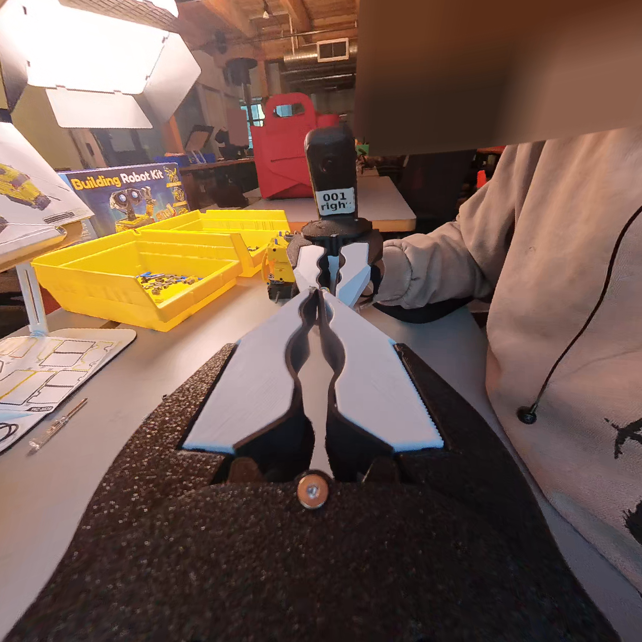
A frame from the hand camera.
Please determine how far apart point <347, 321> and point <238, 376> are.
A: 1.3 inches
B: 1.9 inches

B: 1.9 inches

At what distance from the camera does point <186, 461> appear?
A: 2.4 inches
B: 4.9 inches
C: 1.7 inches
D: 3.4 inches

A: 2.4 inches

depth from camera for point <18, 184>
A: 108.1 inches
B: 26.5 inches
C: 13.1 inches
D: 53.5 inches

C: 13.1 inches

